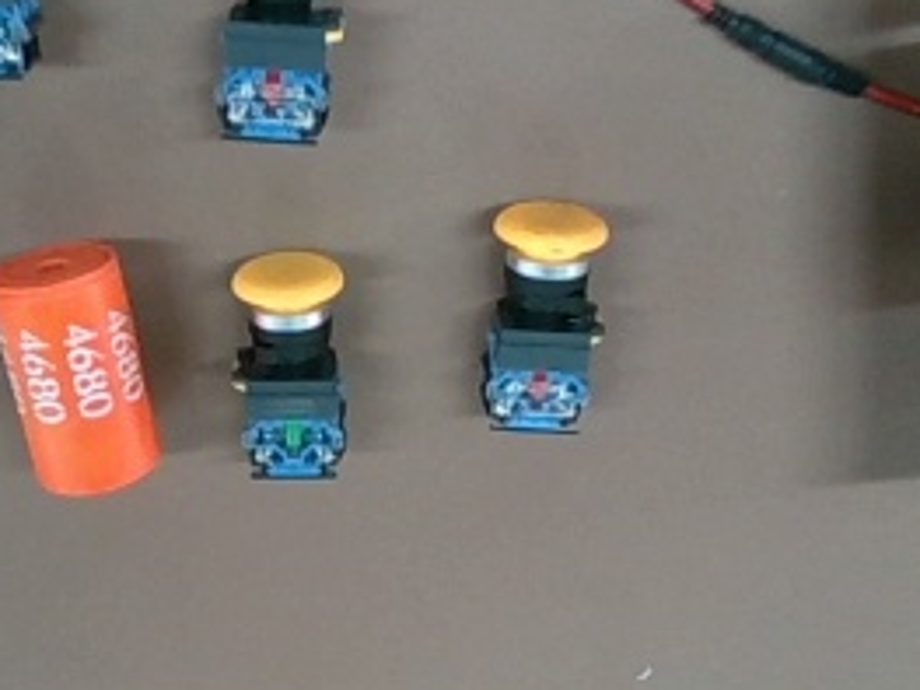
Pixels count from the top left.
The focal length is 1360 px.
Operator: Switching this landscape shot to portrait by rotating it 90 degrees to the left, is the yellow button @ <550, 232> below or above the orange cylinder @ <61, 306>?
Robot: above
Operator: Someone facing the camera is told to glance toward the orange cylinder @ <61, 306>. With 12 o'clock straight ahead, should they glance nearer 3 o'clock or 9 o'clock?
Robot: 3 o'clock
